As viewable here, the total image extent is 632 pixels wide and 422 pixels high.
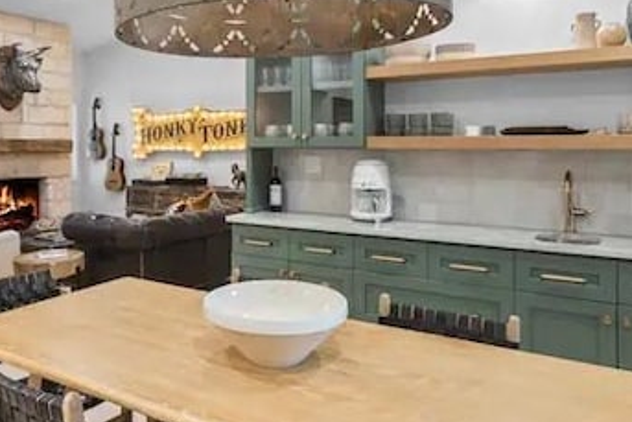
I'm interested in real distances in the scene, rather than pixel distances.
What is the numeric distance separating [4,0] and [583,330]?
21.4 ft

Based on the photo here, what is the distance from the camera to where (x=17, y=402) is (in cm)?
145

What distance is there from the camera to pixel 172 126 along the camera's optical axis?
8.22 meters

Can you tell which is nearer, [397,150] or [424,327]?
[424,327]

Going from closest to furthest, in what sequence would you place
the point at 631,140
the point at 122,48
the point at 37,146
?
the point at 631,140
the point at 37,146
the point at 122,48

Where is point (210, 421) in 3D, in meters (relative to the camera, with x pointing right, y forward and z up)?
(-0.24, 1.40, -0.47)

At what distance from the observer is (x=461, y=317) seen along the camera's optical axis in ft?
7.06

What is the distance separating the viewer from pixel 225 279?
583 centimetres

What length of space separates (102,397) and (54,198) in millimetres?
6801

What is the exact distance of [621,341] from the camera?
2973 millimetres

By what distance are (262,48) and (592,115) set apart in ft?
7.57

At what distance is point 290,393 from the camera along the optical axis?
1560mm

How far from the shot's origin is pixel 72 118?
863 cm

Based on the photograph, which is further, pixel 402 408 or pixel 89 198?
pixel 89 198

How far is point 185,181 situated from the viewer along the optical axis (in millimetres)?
7928

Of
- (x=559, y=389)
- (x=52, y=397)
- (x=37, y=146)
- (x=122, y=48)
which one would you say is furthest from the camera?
(x=122, y=48)

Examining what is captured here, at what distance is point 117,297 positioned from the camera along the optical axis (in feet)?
7.92

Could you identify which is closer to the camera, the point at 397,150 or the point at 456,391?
the point at 456,391

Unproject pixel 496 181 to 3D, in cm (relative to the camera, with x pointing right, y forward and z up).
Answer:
(100, 379, 17)

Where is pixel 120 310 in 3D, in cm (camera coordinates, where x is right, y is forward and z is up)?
(-71, 224, -36)

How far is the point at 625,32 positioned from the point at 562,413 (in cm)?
236

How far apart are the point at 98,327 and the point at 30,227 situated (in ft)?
17.6

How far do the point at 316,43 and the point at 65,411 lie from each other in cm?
118
